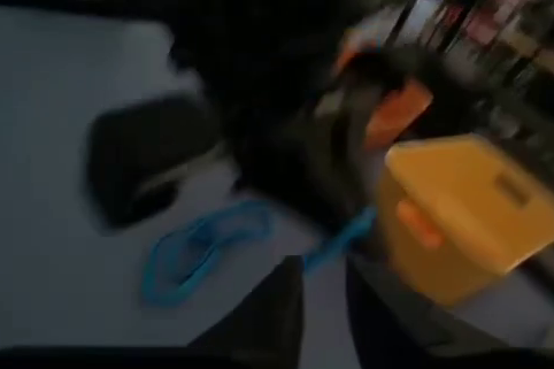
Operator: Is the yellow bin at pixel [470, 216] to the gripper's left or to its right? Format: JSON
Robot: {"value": "right"}
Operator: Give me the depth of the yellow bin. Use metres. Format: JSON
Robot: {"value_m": 0.453}
